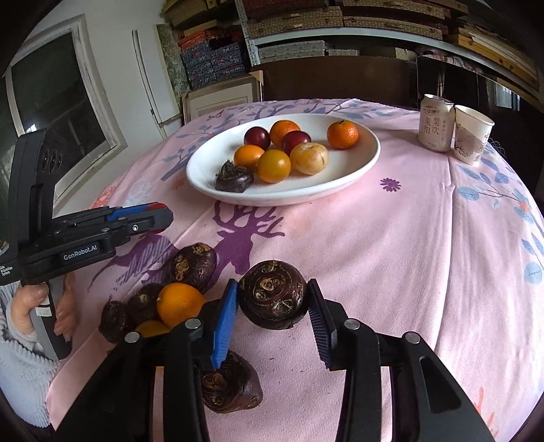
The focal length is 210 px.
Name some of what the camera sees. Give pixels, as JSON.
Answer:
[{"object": "water chestnut", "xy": [273, 294]}]

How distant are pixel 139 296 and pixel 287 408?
5.60 inches

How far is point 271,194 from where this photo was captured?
0.172 meters

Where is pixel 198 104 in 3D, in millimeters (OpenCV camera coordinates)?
(-526, -891, 1197)

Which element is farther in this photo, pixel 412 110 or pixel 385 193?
pixel 412 110

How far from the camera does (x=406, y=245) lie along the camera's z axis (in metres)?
0.154

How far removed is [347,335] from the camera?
68 mm

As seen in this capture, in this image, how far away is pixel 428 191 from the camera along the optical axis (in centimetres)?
19.1

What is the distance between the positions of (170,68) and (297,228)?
1666 mm

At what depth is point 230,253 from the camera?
0.614 ft

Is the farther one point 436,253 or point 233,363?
point 436,253

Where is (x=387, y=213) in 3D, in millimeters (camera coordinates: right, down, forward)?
(111, -18, 183)

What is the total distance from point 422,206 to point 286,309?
7.15 inches

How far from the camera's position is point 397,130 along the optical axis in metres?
0.310

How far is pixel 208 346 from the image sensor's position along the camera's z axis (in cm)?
6.5

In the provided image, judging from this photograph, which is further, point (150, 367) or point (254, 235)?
point (254, 235)

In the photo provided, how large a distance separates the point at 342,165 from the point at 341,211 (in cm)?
8.1

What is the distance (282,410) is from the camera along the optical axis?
0.294 feet
